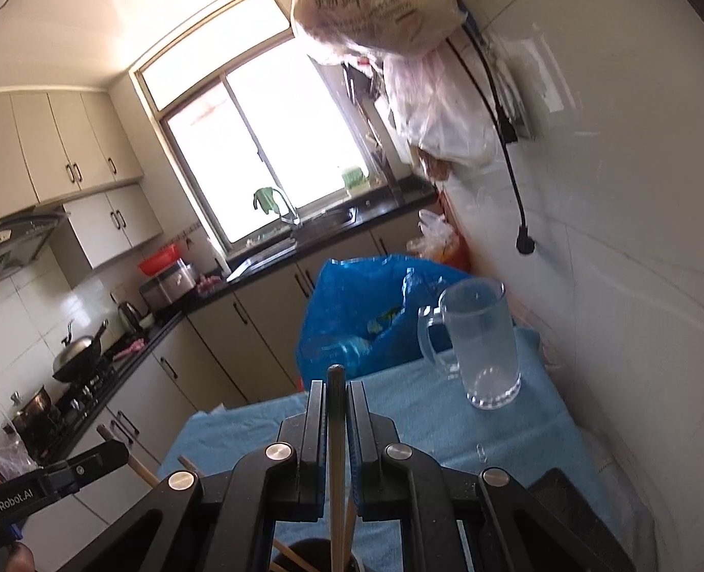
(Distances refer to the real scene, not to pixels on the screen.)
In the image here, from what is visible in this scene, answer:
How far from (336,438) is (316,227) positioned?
1.508 meters

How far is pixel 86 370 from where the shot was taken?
0.988 m

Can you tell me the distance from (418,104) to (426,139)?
6.5 cm

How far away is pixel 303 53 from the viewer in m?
1.572

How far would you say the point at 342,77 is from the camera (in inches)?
61.58

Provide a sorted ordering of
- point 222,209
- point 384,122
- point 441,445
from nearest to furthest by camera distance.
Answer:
point 441,445 → point 384,122 → point 222,209

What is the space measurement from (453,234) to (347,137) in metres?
1.055

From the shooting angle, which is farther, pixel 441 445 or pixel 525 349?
pixel 525 349

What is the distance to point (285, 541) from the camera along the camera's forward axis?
0.904ft

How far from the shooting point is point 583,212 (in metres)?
0.309

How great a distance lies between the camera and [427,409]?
400 millimetres

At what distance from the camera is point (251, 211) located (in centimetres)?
201.5

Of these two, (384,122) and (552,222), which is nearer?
(552,222)

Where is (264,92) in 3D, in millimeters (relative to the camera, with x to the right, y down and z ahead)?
(-536, -1257, 1683)

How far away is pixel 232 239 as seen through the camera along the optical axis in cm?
209.4

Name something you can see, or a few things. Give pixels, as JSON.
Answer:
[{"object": "pale chopstick", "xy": [336, 466]}]

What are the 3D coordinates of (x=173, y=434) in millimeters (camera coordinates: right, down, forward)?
(-807, 670, 1141)

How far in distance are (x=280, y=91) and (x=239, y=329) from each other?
149.0 cm
